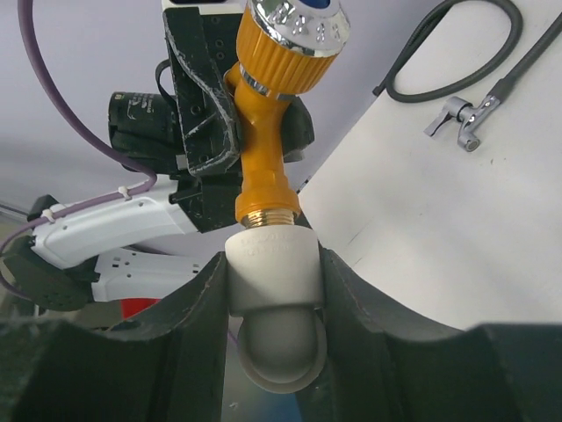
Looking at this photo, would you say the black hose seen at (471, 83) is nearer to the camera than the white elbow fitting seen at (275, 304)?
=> No
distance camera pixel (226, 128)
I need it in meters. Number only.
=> 0.14
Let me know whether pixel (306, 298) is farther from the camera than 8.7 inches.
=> No
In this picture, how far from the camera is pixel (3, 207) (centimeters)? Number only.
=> 65
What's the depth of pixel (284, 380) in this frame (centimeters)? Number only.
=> 11
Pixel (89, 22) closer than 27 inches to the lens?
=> Yes
